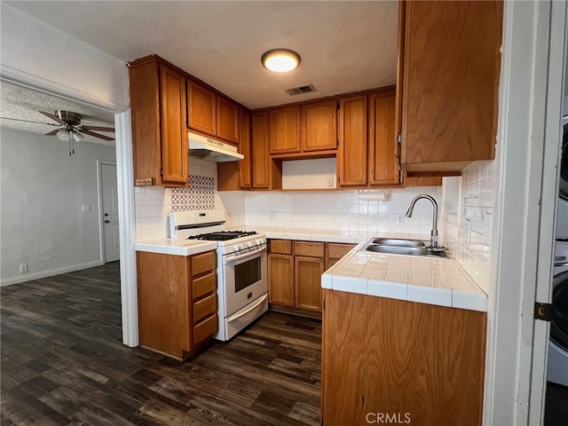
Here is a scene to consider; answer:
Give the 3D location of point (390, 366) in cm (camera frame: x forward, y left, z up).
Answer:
(108, -45, -65)

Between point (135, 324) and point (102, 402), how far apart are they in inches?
26.2

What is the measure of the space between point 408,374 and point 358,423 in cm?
34

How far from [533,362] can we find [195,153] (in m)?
2.67

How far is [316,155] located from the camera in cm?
291

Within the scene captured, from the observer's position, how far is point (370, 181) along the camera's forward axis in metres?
2.63

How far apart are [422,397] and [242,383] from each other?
3.83 feet

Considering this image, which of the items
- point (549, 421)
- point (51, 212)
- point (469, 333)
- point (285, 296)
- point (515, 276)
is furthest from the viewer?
point (51, 212)

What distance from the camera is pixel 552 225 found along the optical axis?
77 centimetres

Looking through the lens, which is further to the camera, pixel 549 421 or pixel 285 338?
pixel 285 338

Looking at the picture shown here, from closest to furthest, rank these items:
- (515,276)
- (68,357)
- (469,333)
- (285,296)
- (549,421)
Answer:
(515,276), (469,333), (549,421), (68,357), (285,296)

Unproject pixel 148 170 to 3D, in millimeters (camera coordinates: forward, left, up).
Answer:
(2070, 1108, 345)

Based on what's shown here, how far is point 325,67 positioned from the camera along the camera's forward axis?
7.00ft

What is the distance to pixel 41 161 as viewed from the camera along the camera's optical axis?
160 inches

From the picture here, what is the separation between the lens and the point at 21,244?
387 centimetres

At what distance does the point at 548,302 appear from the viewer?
31.3 inches

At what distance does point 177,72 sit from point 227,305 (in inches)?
81.3

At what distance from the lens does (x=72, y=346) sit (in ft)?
7.22

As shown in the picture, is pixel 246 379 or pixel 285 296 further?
pixel 285 296

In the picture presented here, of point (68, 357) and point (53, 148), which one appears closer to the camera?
point (68, 357)

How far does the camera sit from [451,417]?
39.5 inches

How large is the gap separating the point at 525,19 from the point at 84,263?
19.9 feet

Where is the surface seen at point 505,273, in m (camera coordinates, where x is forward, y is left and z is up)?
(0.82, -0.72, -0.20)
